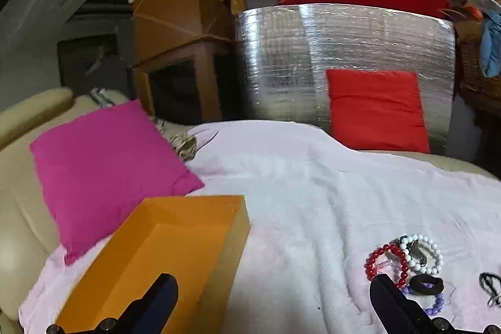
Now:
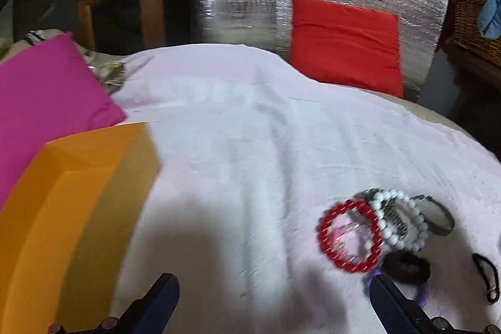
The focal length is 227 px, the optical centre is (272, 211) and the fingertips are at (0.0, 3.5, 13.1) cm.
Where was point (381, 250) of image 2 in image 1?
[408, 275]
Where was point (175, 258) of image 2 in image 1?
[272, 291]
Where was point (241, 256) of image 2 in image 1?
[317, 286]
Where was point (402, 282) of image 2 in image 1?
[422, 294]
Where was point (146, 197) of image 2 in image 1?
[242, 249]
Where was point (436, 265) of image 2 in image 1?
[450, 283]
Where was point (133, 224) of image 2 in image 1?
[237, 267]
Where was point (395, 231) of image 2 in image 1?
[418, 262]
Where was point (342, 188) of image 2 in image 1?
[381, 238]
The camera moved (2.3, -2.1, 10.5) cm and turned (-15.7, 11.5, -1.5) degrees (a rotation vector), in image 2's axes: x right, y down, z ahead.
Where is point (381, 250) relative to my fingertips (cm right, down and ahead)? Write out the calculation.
Match in image 1: (408, 275)
Lens distortion: too large to triangulate
Depth by eye ≈ 18.4 cm
Right of the camera ≈ 9.7 cm
Down from the camera ≈ 3.5 cm
Offset = (right, down, depth) − fingertips = (9.7, 3.5, 18.4) − (0.0, 3.5, 13.1) = (9.7, 0.0, 5.3) cm
Between the fingers? no
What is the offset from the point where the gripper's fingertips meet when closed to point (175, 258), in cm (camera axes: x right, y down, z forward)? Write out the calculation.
Match in image 1: (272, 291)
Lens distortion: too large to triangulate
Depth by eye ≈ 17.4 cm
Right of the camera ≈ -8.1 cm
Down from the camera ≈ 4.0 cm
Offset = (right, down, depth) − fingertips = (-8.1, 4.0, 17.4) − (0.0, 3.5, 13.1) = (-8.1, 0.5, 4.3) cm
Between the fingers? no
